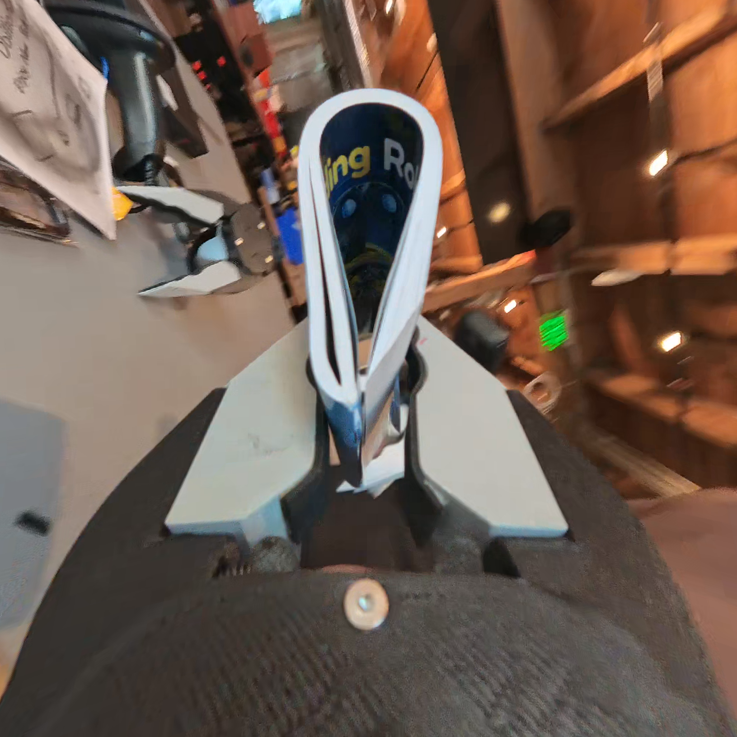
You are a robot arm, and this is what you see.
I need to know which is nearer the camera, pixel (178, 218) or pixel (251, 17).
pixel (178, 218)
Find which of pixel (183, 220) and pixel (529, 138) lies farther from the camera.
pixel (529, 138)
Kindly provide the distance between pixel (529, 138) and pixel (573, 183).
~61.9 centimetres
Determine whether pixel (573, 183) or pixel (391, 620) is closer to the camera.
pixel (391, 620)
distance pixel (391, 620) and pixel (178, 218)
~43.4 centimetres
